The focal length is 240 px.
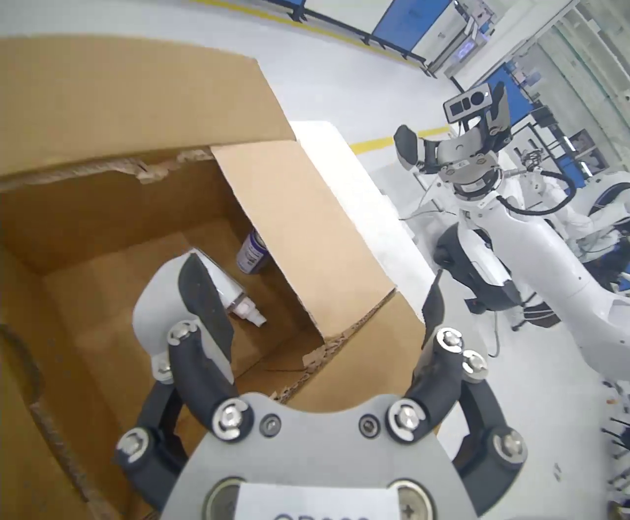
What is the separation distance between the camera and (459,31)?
4446 millimetres

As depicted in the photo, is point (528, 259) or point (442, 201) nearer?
point (528, 259)

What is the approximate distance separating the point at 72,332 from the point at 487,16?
24.883 ft

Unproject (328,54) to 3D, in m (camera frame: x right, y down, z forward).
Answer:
(0.073, -2.178, 2.401)

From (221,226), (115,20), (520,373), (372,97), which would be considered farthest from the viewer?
(372,97)

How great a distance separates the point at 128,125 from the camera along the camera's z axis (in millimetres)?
187

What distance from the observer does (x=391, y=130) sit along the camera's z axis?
2504mm

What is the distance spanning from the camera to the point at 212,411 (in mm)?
62

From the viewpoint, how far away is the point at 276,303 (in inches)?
14.51

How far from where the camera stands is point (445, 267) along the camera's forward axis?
1781mm

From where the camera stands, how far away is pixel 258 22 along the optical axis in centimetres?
192.0

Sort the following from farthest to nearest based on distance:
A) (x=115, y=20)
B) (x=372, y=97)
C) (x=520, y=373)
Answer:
1. (x=372, y=97)
2. (x=520, y=373)
3. (x=115, y=20)

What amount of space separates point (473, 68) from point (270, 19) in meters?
5.847

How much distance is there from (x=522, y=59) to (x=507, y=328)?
632.1 centimetres

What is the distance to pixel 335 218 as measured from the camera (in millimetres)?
292

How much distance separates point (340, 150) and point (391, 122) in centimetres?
241.8

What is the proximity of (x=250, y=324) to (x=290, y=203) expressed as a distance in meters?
0.184

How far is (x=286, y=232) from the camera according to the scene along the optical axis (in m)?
0.249

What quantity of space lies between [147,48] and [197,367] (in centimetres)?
30.9

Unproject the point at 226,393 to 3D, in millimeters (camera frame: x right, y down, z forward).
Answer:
(-28, 39, 67)

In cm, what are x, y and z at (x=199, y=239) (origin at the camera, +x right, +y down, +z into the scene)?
(-17.9, -3.1, 34.3)

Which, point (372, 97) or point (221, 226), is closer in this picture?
point (221, 226)
